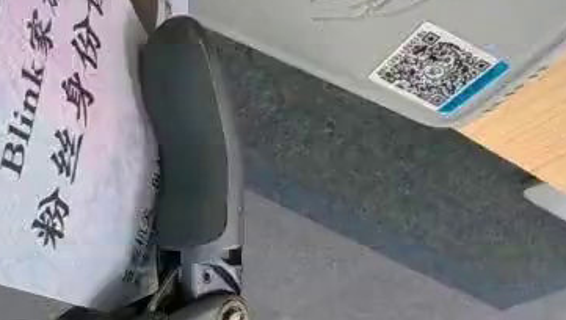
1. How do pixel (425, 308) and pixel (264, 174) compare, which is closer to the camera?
Pixel (264, 174) is closer.
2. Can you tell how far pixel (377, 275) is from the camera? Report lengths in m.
It's about 1.94 m away.
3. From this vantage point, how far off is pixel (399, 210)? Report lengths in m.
Somewhere near 1.66 m.
